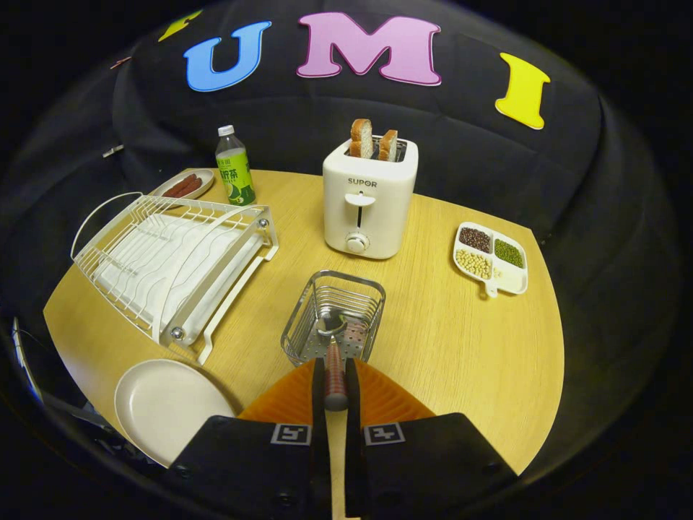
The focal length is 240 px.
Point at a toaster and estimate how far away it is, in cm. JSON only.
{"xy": [369, 185], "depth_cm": 26.6}
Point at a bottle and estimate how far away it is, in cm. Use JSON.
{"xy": [231, 149], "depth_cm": 35.1}
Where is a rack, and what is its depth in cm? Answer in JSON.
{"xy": [163, 261], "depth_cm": 36.2}
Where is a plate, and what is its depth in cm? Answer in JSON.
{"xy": [167, 398], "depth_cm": 19.7}
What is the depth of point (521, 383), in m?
0.206
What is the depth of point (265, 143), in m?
0.586
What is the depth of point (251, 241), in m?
0.372
